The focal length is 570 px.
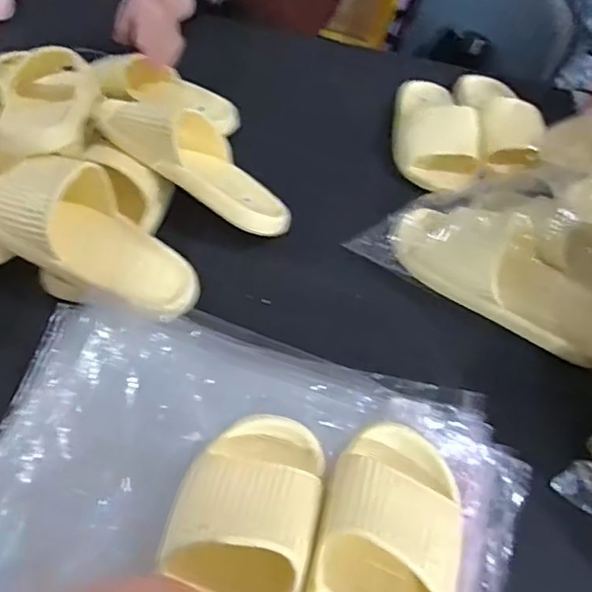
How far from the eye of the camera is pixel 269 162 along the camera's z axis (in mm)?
736

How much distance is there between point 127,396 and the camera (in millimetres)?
476

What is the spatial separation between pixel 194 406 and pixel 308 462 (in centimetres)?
10.6

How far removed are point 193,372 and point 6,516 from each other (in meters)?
0.181

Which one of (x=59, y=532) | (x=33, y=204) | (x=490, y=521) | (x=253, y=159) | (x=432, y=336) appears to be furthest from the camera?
(x=253, y=159)

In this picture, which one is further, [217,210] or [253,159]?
[253,159]

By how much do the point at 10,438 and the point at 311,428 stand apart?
0.809 ft

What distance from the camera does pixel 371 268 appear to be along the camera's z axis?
2.201 feet

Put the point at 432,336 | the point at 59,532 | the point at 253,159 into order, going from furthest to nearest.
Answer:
the point at 253,159 > the point at 432,336 > the point at 59,532

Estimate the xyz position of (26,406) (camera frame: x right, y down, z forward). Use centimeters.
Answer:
(-22.5, 9.3, 46.7)

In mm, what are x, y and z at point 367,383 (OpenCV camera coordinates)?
(64, 78, 515)

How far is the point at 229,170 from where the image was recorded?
643mm

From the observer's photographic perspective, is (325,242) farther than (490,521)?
Yes

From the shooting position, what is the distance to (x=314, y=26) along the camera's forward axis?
1.418m

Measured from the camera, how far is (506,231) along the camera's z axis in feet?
1.960

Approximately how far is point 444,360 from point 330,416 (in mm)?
187

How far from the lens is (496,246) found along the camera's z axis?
599mm

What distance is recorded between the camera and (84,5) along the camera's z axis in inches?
54.85

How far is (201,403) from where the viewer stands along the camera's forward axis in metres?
0.481

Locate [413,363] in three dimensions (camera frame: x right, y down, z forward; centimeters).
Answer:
(12.9, 7.5, 63.9)

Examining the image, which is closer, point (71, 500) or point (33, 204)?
point (71, 500)

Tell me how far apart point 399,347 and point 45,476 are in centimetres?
38.8

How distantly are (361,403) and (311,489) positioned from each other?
0.106 m
